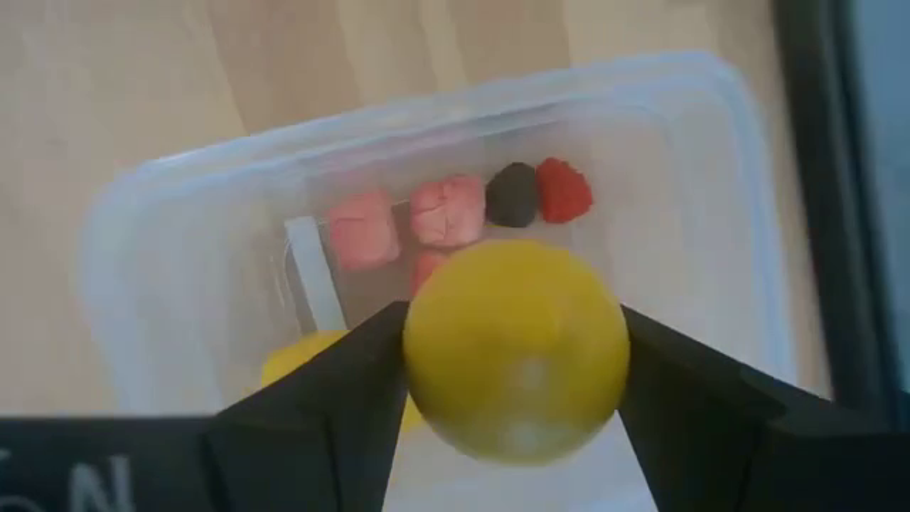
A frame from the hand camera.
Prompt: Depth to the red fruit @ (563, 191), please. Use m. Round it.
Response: 0.20 meters

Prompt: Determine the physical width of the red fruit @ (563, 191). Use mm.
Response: 21 millimeters

